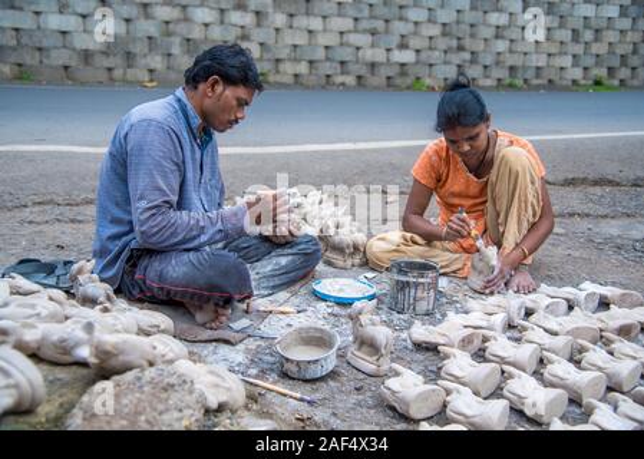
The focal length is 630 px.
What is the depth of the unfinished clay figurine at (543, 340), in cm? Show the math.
Endpoints: (518, 325), (574, 343)
Actual size ~ 24.9 cm
Apparent size = sqrt((574 - 518)**2 + (343 - 325)**2) = 59 px
Distance from the camera = focal length * actual size / apparent size = 630 * 24.9 / 59 = 265.9 cm
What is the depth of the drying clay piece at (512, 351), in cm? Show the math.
Endpoints: (484, 343), (539, 362)
Actual size ~ 23.4 cm
Apparent size = sqrt((539 - 484)**2 + (362 - 343)**2) = 58 px
Distance from the camera = focal length * actual size / apparent size = 630 * 23.4 / 58 = 254.2 cm
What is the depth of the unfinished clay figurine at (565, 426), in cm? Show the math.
Endpoints: (548, 428), (600, 429)
Actual size ~ 16.7 cm
Apparent size = sqrt((600 - 548)**2 + (429 - 428)**2) = 52 px
Distance from the camera = focal length * actual size / apparent size = 630 * 16.7 / 52 = 202.3 cm
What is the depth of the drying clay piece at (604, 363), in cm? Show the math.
Endpoints: (574, 354), (640, 379)
Actual size ~ 27.1 cm
Apparent size = sqrt((640 - 574)**2 + (379 - 354)**2) = 71 px
Distance from the camera = focal length * actual size / apparent size = 630 * 27.1 / 71 = 240.5 cm
